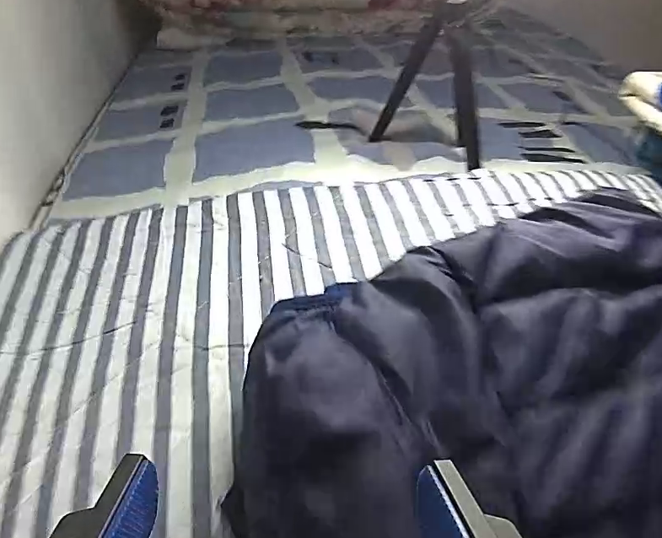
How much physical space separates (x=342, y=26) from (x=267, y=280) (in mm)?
777

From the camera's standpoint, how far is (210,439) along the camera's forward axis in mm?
255

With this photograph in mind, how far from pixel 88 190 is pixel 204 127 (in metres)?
0.18

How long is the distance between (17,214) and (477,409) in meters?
0.45

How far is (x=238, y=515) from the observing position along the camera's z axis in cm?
21.3

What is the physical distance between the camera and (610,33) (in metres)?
1.33

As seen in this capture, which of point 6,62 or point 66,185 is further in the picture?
point 66,185

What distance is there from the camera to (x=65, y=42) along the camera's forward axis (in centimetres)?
56.1

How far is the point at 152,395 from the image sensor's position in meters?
0.28

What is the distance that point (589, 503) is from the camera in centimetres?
16.9

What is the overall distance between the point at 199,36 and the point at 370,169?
60.1cm

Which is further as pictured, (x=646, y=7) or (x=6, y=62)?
(x=646, y=7)

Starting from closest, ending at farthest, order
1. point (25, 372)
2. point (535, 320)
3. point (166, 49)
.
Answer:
1. point (535, 320)
2. point (25, 372)
3. point (166, 49)

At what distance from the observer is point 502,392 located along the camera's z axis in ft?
0.67

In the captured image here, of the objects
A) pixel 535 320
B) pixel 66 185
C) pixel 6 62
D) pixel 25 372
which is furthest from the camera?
pixel 66 185

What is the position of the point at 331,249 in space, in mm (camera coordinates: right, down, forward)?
(1, -15, 385)

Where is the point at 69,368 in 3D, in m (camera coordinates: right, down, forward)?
(-0.160, 0.058, 0.289)

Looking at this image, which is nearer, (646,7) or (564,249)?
(564,249)

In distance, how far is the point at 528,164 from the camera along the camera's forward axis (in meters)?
0.54

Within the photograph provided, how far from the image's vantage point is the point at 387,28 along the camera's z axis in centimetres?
96.9

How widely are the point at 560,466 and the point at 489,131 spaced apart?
501mm

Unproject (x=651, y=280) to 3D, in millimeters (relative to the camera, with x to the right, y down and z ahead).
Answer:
(173, 0, 245)

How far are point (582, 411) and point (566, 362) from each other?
0.92 inches
